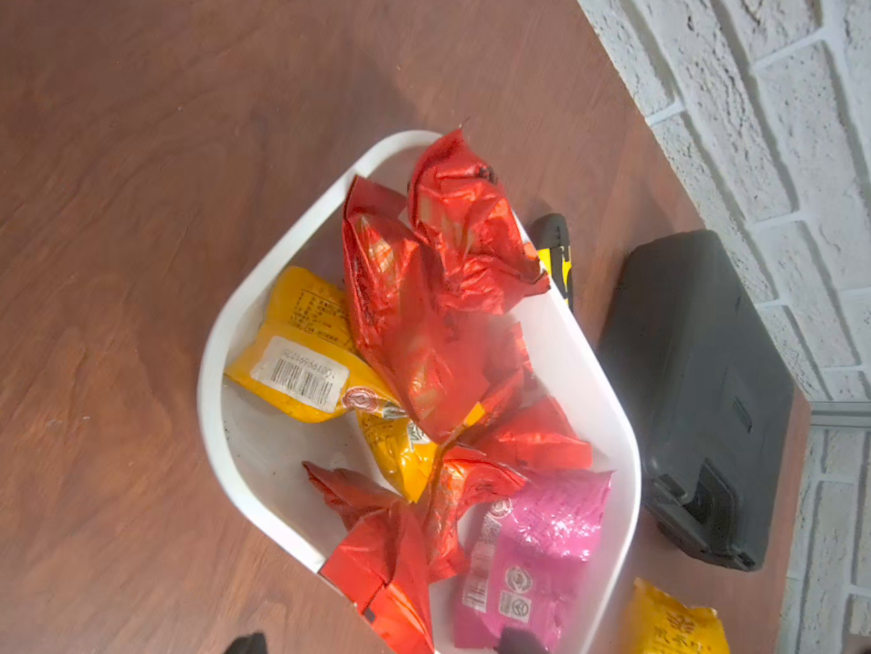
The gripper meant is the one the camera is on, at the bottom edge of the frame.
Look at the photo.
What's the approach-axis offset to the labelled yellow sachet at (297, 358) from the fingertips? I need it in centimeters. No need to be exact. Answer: Still 10 centimeters.
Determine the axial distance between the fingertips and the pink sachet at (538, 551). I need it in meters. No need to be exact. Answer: That'd be 0.12 meters.
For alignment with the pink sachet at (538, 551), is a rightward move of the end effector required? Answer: Yes
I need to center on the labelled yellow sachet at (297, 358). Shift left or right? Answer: I'd say left.
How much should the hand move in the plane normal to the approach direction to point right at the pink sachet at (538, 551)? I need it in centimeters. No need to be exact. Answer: The gripper should go 8 centimeters right and 9 centimeters down.
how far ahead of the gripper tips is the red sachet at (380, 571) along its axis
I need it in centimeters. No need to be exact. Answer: Approximately 5 centimeters.
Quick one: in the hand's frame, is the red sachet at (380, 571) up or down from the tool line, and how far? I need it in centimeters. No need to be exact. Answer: The TCP, moving up or down in the end effector's frame to center on the red sachet at (380, 571), needs to go 3 centimeters down.
